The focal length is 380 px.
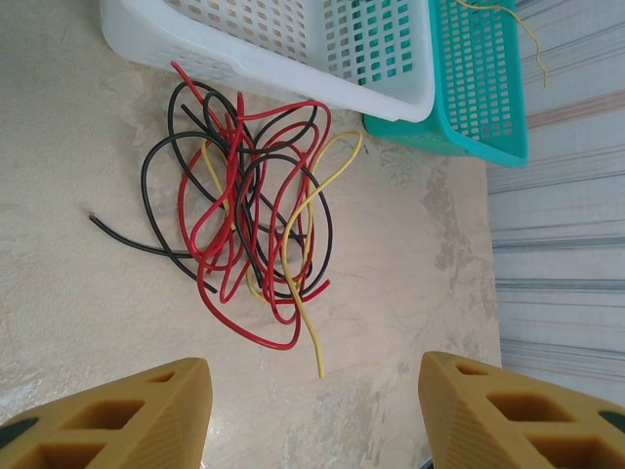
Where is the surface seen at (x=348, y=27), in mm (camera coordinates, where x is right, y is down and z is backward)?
(37, -189, -350)

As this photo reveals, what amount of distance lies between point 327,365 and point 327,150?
0.206 meters

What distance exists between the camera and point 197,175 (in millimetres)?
274

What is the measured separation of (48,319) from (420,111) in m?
0.286

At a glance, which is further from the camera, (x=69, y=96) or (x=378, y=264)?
(x=378, y=264)

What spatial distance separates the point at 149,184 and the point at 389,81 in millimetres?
216

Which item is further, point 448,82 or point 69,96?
point 448,82

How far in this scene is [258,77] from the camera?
189mm

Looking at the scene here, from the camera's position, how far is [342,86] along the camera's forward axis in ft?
0.752

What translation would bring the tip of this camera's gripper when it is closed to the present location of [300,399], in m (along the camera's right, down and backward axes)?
(-0.008, 0.110, -0.233)

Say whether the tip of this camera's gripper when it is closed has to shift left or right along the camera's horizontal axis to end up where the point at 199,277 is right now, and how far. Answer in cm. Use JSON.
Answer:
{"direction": "left", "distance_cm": 7.1}

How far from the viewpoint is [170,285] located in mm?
254

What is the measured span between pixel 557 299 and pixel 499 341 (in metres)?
0.127

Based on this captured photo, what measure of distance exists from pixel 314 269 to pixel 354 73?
182 mm

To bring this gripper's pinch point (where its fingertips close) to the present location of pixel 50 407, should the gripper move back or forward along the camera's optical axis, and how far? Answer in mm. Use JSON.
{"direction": "back", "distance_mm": 25}

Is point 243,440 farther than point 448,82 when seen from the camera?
No

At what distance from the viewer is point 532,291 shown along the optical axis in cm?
69.3

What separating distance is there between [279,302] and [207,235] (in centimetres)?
7.5

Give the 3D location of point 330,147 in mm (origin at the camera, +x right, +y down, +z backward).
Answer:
(22, -85, -382)

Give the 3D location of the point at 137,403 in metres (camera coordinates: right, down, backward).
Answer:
(-0.032, 0.032, -0.071)

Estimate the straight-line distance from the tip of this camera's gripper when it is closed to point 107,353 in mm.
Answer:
180

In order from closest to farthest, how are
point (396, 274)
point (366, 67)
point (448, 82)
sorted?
point (366, 67)
point (396, 274)
point (448, 82)

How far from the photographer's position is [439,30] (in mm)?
563

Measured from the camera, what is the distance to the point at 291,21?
345 mm

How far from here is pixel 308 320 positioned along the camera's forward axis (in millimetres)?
319

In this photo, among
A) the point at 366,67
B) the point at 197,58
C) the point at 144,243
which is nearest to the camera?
the point at 197,58

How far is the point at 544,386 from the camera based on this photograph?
72 millimetres
